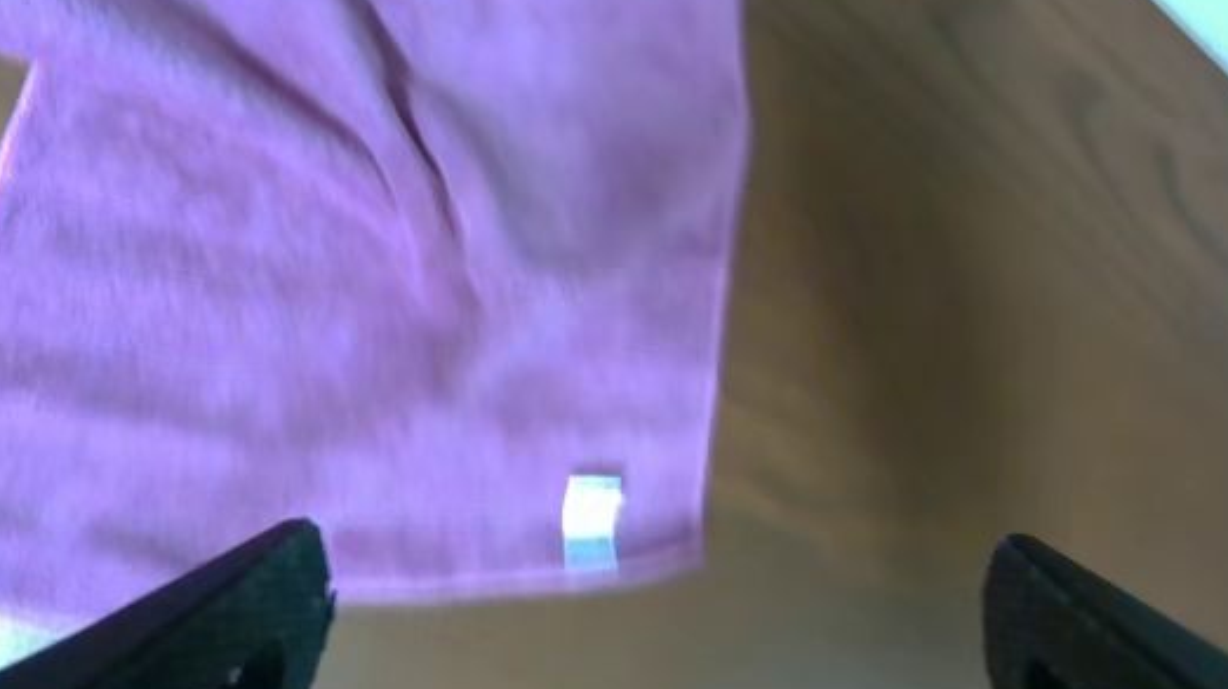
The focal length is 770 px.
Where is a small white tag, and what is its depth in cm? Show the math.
Position in the image: (594, 492)
Edge pixels: (592, 476), (592, 570)
Size in pixels = 570 - 476 = 94 px
Actual size: about 3.8 cm
Depth = focal length * actual size / size in pixels = 770 * 3.8 / 94 = 31.1 cm
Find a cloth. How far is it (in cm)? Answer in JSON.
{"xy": [337, 292], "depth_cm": 27.0}
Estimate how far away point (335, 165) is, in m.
0.267
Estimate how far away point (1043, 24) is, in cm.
38.9
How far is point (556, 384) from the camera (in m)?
0.300
